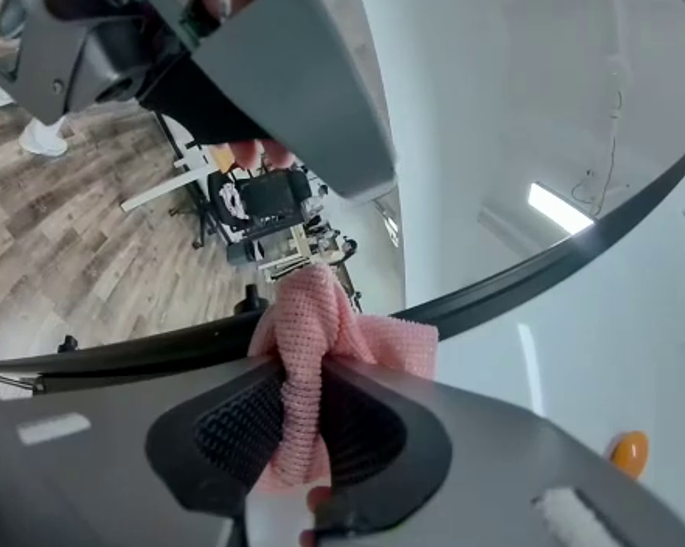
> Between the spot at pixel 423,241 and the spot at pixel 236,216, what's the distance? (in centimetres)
~258cm
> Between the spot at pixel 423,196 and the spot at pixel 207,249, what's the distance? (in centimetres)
~256cm
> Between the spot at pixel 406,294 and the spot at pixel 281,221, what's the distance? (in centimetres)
~256cm
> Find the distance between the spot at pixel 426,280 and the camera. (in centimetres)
~400cm
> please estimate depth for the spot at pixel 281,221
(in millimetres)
~2510mm
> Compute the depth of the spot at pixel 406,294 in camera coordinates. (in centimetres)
~409cm
